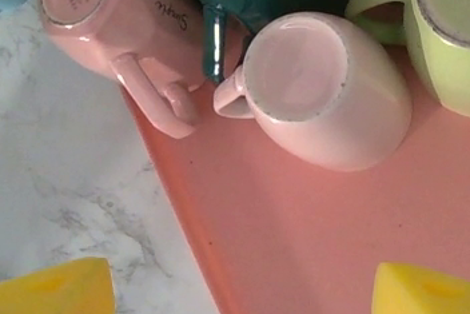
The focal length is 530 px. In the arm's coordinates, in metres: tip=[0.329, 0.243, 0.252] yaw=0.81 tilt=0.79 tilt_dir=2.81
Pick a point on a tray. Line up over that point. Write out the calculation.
Tray: at (454, 199)
Going straight down, the gripper lands at: (402, 250)
Gap right in the image ≈ 0.031 m
Gap up in the image ≈ 0.028 m
Image right, in the arm's axes = (cos(yaw), sin(yaw)) = (cos(0.81), sin(0.81)) = (0.689, 0.724)
Image up, in the arm's axes = (-sin(yaw), cos(yaw)) = (-0.724, 0.689)
Move = gap right × image right + gap up × image up = 0.031 × (0.689, 0.724) + 0.028 × (-0.724, 0.689) = (0.001, 0.042) m
Target = tip + move = (0.329, 0.243) + (0.001, 0.042) = (0.330, 0.285) m
Length of the move = √(0.001² + 0.042²) = 0.042 m
Lined up to begin with (within 0.02 m)? 0.042 ≥ 0.02, so no
